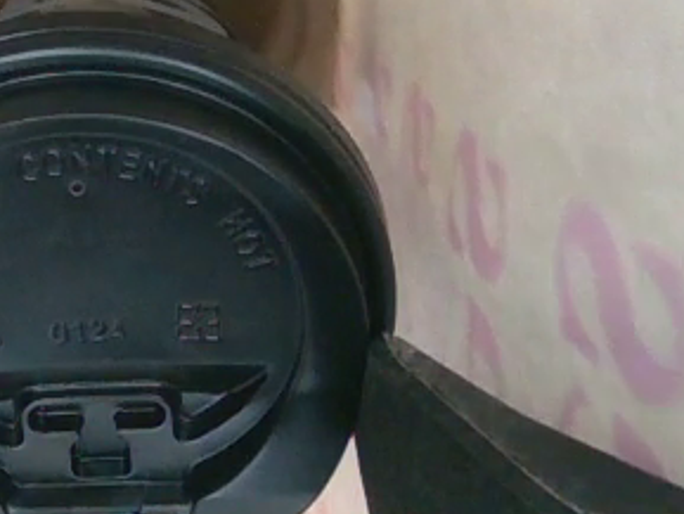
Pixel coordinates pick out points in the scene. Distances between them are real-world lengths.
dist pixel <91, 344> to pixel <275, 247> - 28 mm
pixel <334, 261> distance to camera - 135 mm
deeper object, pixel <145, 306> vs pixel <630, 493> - Pixel <145, 306>
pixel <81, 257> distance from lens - 130 mm
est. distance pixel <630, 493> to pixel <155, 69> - 74 mm
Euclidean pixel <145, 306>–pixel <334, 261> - 25 mm
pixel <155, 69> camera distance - 130 mm
